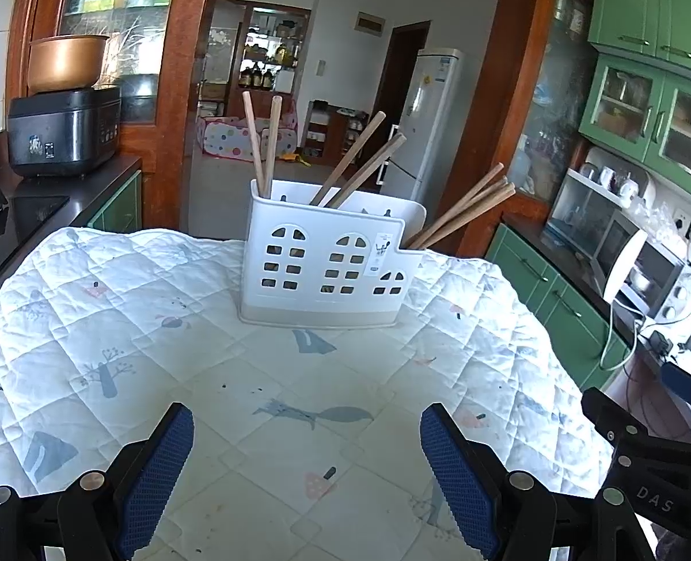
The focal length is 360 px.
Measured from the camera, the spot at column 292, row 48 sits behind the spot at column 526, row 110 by 285.8 centimeters.
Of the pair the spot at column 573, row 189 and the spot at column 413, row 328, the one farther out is the spot at column 573, row 189.
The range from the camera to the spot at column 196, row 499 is 19.6 centimeters.
